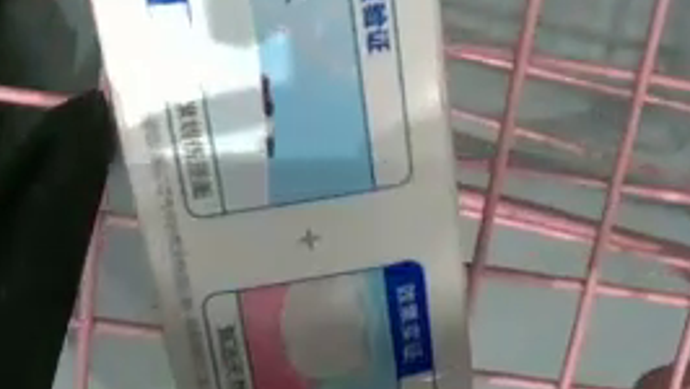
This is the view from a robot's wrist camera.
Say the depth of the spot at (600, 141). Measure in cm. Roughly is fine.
Estimated at 78 centimeters.
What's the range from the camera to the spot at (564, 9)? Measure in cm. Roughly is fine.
It's about 75 centimeters away.
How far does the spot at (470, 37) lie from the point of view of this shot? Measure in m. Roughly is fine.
The camera is 0.76 meters from the spot at (470, 37).
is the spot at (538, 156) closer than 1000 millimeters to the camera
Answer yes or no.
yes
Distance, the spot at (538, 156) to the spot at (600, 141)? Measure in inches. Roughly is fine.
Approximately 2 inches.
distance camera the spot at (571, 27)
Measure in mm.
That's 760 millimeters.
